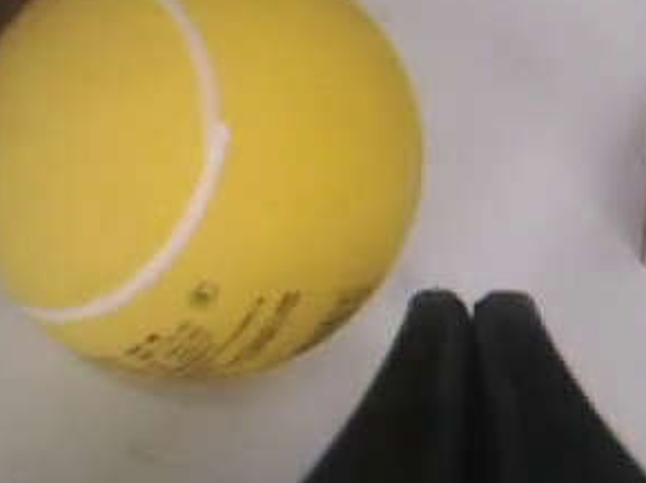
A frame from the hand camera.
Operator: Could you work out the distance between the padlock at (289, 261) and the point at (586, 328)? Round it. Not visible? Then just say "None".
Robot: None
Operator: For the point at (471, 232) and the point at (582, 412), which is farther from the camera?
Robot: The point at (471, 232)
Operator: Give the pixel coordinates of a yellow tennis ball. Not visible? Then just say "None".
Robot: (192, 159)
